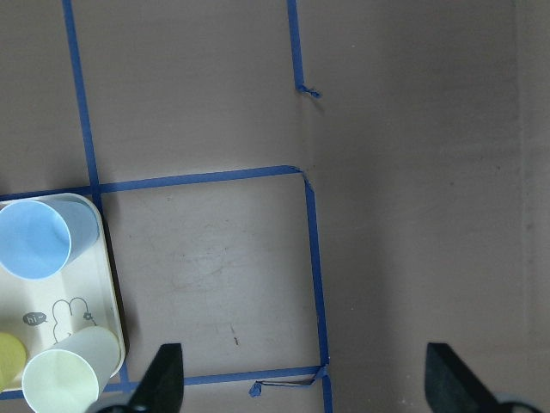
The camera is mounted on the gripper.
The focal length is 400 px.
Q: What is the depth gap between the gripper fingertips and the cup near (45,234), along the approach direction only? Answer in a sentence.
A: Projected onto the approach axis, the distance from the fingertips to the cup near (45,234) comes to 27.5 cm.
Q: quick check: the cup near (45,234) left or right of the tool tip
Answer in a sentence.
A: Compared with the jaws, the cup near (45,234) is off to the left.
